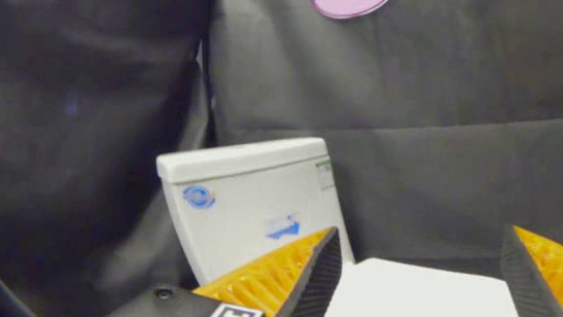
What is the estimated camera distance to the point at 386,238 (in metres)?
0.849

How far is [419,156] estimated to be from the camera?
0.750m

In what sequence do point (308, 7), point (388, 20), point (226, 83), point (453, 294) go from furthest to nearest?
point (226, 83)
point (308, 7)
point (388, 20)
point (453, 294)

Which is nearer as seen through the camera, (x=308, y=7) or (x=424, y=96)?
(x=424, y=96)

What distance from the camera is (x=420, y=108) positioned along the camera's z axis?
0.724 m

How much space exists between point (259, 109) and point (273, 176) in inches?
15.18

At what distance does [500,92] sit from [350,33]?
1.346 feet

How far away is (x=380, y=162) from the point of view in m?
0.819

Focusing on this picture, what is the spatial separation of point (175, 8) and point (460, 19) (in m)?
0.793

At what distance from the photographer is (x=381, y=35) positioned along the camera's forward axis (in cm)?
73.4

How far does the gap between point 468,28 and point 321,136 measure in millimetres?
491

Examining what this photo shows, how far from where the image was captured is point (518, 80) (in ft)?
1.838

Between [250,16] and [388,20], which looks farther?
[250,16]

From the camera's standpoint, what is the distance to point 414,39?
0.684 m

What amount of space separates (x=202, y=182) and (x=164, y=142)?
0.390m

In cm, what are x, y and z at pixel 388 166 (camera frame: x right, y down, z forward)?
(26.2, 2.4, 80.7)

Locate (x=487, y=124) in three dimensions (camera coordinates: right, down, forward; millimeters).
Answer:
(444, -79, 631)

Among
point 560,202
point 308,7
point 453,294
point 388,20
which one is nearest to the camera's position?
point 453,294

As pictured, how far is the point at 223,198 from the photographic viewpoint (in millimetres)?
594

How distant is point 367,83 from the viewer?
2.598 ft

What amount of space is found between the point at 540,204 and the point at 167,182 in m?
0.762

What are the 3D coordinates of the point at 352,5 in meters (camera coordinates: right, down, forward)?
(0.152, -0.433, 0.749)

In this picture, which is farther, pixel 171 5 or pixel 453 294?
pixel 171 5
